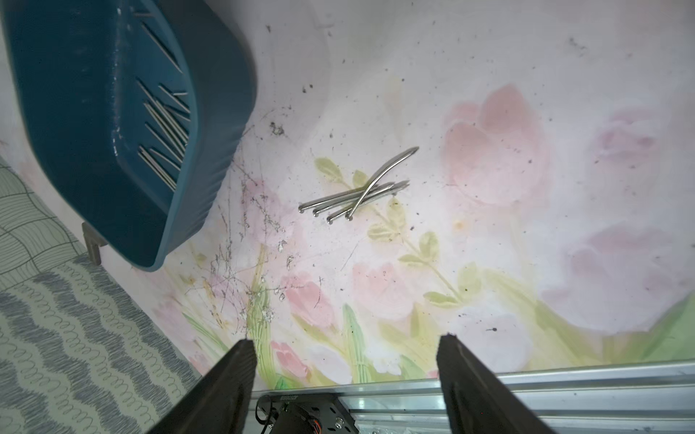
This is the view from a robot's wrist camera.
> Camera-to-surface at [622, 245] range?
around 0.139 m
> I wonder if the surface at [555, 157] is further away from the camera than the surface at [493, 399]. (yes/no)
yes
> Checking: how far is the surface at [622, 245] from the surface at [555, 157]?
around 0.063 m
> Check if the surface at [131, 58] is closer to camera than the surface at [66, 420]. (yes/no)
yes
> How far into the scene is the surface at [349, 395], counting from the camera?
around 0.321 m
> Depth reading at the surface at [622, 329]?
around 0.157 m
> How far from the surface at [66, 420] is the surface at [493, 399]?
around 0.677 m
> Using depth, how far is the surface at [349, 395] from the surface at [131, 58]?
around 0.421 m
